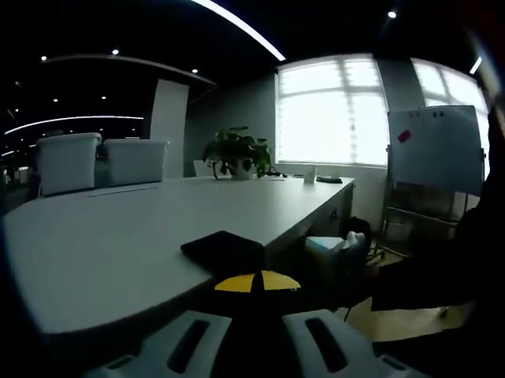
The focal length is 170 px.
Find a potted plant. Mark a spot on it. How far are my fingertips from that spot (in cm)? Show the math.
Where the fingertips would meet: pixel (254, 252), depth ≈ 12.4 cm
Potted plant: pixel (239, 153), depth ≈ 93.8 cm
Ahead = object depth - fingertip depth = 93.8 - 12.4 = 81.4 cm
Right of the fingertips ≈ -10.5 cm
Down from the fingertips ≈ -25.8 cm
Total distance = √(ahead² + right² + down²) = √(81.4² + (-10.5)² + (-25.8)²) = 86.0 cm
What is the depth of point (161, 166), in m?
0.85
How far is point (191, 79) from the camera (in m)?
2.97
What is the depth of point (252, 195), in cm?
42.4
